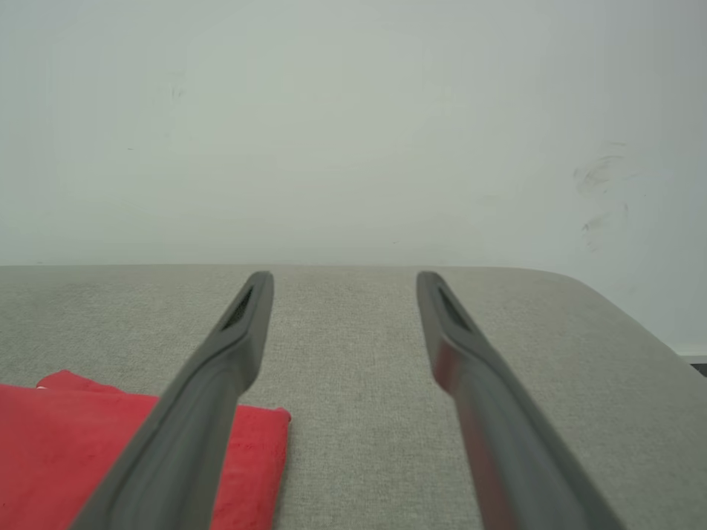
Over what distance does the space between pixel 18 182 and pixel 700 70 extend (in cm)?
124.7

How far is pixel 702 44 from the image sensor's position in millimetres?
582

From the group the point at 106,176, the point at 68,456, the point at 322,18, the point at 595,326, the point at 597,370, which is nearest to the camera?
the point at 68,456

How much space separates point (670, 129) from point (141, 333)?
872 mm

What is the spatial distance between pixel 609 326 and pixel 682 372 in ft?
0.27

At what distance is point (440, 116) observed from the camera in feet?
2.05

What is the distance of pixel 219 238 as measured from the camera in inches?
27.81

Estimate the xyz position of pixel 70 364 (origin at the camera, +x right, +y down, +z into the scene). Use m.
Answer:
(-0.261, 0.092, 0.322)

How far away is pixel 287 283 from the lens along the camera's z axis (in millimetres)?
481

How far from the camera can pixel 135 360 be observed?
329 mm

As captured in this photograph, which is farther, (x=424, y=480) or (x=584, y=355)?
(x=584, y=355)

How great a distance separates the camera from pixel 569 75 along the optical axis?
60.1 centimetres

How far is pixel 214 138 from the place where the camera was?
0.63m

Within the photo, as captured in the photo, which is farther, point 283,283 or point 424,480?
point 283,283

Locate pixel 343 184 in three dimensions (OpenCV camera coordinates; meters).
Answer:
(-0.019, -0.148, 0.667)

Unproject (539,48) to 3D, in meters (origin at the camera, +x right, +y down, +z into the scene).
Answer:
(0.299, -0.349, 0.586)

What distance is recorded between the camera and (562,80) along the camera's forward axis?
0.60 meters

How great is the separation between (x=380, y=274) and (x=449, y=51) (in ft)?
1.26

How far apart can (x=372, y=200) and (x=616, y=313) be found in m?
0.41

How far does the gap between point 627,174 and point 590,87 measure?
0.17 metres

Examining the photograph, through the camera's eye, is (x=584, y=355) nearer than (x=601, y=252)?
Yes

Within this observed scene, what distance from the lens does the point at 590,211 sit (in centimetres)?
69.3

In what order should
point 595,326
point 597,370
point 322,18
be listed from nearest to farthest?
point 597,370
point 595,326
point 322,18
